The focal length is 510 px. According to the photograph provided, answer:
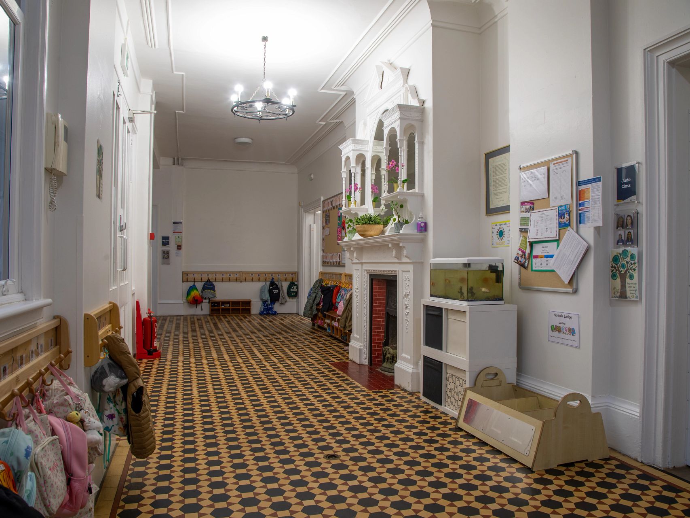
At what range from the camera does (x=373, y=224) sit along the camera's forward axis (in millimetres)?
5271

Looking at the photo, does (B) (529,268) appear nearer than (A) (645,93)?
No

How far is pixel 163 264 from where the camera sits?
1088 cm

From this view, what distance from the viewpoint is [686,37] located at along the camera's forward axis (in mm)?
2761

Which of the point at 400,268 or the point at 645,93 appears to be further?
the point at 400,268

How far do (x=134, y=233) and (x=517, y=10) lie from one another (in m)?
4.65

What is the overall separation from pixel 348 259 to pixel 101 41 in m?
5.06

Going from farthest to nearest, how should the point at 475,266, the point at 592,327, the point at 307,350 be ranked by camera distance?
the point at 307,350 → the point at 475,266 → the point at 592,327

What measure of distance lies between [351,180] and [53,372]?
4507mm

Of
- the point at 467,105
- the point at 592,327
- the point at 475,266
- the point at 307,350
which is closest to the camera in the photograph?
the point at 592,327

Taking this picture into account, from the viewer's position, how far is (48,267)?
216 cm

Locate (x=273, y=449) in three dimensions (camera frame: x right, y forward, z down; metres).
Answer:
(-0.45, 3.22, 1.21)

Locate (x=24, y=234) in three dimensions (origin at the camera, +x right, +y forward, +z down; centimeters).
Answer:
(-126, 197, -10)

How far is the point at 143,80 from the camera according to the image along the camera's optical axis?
6428 mm

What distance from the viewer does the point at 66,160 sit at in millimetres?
2257

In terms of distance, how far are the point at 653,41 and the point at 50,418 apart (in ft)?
11.5

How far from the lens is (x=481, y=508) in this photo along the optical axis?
8.05ft

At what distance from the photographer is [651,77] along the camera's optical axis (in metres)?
2.94

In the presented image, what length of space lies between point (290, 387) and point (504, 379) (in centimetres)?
197

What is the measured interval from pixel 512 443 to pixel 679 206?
1674 millimetres

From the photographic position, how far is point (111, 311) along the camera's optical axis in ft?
9.99

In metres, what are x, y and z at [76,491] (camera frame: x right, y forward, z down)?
(-0.90, 1.69, 0.78)

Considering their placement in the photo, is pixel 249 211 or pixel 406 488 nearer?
pixel 406 488
